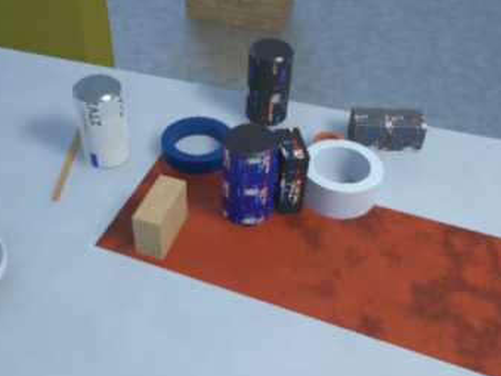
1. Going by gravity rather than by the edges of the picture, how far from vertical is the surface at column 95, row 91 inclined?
~88°
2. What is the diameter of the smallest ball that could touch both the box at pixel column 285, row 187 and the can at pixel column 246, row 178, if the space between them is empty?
~6 mm
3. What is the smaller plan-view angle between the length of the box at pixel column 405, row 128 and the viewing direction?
~87°
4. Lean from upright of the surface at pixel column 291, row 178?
~0°
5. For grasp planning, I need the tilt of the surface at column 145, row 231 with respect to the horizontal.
~90°
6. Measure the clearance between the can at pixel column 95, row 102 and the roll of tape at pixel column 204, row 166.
~48 mm
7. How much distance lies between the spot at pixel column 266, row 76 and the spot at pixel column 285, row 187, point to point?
~197 mm
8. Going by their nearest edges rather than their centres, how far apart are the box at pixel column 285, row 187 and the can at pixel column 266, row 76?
~129 mm
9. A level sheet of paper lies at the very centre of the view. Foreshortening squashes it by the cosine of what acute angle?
~47°
